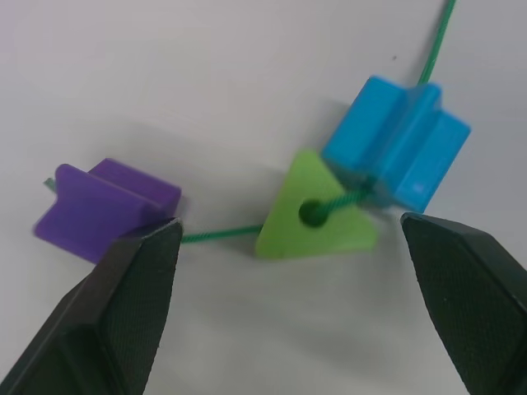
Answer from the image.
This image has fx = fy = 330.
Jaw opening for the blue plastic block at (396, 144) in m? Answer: approximately 0.033 m
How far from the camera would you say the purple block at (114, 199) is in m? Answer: approximately 0.095 m
